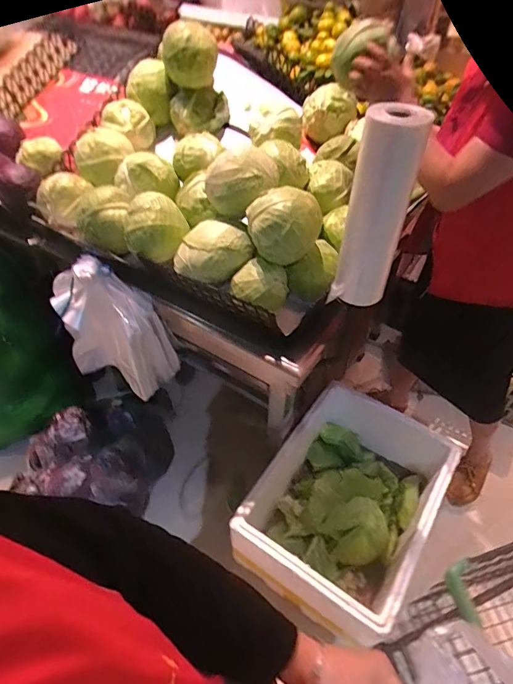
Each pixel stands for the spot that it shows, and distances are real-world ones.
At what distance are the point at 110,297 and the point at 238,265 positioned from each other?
1.118ft

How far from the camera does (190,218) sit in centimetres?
100.9

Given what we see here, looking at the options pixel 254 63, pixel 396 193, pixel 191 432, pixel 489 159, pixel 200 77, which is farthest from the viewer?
pixel 191 432

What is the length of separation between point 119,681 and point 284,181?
1.011 meters

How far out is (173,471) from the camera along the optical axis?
5.187ft

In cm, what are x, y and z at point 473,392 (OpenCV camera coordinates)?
(66.5, 15.6, 130.2)

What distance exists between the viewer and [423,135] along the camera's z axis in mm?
624

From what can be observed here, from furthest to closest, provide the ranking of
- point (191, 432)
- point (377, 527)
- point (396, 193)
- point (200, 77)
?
point (191, 432) → point (377, 527) → point (200, 77) → point (396, 193)

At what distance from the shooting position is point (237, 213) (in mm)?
939

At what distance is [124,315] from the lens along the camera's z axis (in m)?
1.094

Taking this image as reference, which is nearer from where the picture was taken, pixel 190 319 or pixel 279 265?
pixel 279 265

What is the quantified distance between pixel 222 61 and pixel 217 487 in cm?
131.2

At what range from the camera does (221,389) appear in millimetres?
1687

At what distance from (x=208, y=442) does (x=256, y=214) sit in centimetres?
102.2

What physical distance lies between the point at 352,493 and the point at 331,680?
39.30 inches

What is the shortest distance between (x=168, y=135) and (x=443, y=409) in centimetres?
137.6

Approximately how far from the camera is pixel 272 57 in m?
1.254

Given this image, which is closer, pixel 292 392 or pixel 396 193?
pixel 396 193

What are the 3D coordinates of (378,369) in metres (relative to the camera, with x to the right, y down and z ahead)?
(0.536, 0.121, 1.871)

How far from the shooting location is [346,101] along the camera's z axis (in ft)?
3.809

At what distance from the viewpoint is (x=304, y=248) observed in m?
0.888

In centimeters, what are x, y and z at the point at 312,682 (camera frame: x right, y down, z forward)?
(5.2, 31.5, 39.3)

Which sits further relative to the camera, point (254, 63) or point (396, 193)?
point (254, 63)
